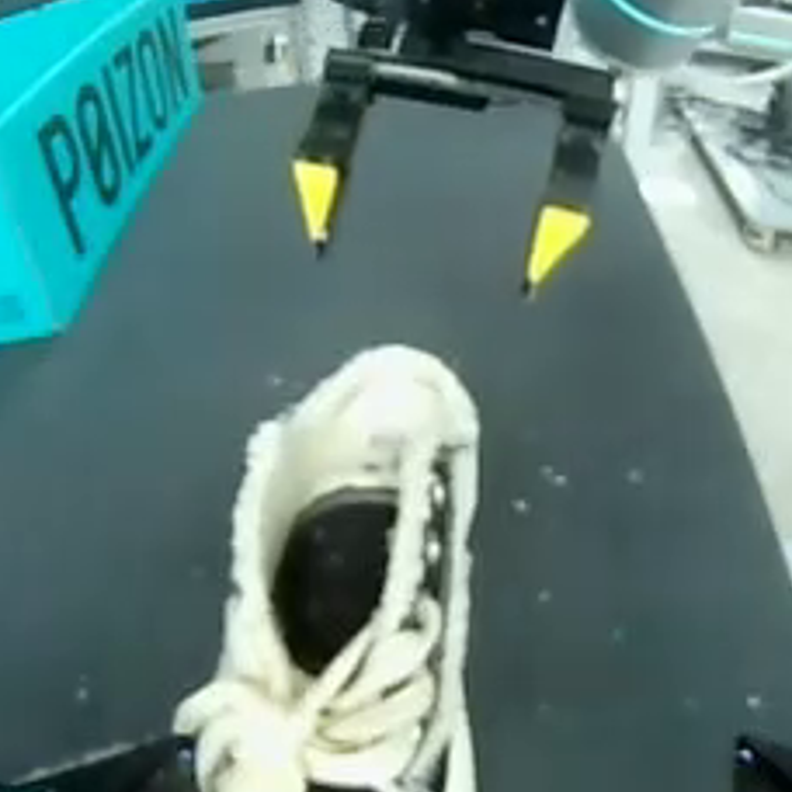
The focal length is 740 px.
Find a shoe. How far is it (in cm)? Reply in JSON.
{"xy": [328, 734], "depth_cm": 19.9}
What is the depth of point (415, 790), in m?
0.210
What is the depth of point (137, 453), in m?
0.362
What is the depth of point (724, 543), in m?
0.334
